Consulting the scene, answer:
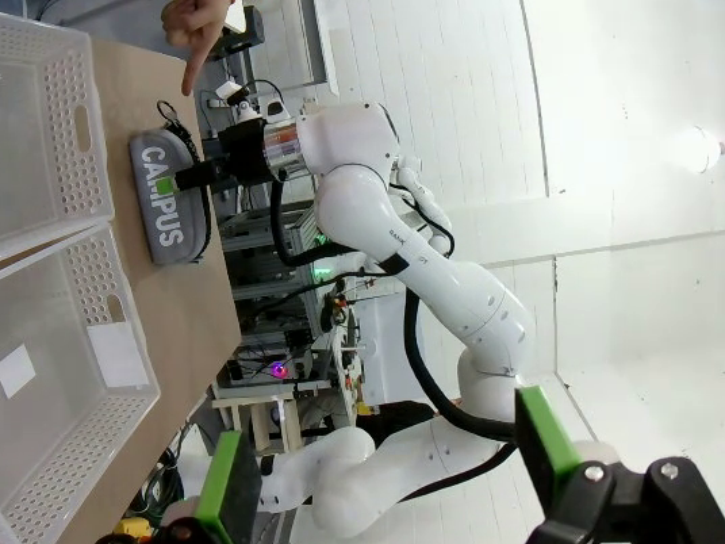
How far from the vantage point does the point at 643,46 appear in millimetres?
3398

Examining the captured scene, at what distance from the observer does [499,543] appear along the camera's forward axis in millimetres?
2458

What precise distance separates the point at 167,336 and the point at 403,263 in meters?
0.38

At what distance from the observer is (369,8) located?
368.7cm

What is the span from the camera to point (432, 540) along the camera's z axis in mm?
2611

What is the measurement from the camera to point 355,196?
1.983 feet

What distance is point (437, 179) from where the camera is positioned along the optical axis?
4.04 metres

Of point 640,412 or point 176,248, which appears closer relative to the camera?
point 176,248

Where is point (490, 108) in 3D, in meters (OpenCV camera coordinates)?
(1.048, -1.343, 3.807)

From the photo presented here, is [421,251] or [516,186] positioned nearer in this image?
[421,251]

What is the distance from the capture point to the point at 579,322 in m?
4.22

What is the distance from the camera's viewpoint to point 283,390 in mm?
2866

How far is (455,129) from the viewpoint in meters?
3.90

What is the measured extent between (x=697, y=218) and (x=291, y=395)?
149.24 inches

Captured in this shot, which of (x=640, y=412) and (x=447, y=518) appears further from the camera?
(x=640, y=412)

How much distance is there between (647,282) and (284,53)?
149.25 inches

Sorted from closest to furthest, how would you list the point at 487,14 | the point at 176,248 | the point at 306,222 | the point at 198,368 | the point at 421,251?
the point at 421,251
the point at 176,248
the point at 198,368
the point at 306,222
the point at 487,14

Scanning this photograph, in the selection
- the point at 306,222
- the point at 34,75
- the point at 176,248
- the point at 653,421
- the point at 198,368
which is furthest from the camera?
the point at 653,421

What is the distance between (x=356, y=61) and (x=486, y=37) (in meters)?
1.09

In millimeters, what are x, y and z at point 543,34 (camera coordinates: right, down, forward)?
(1480, -1961, 3541)

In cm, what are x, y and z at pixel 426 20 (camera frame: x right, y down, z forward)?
(52.2, -206.2, 366.0)

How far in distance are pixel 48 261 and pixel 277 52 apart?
12.577 feet

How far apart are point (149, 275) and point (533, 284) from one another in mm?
3842
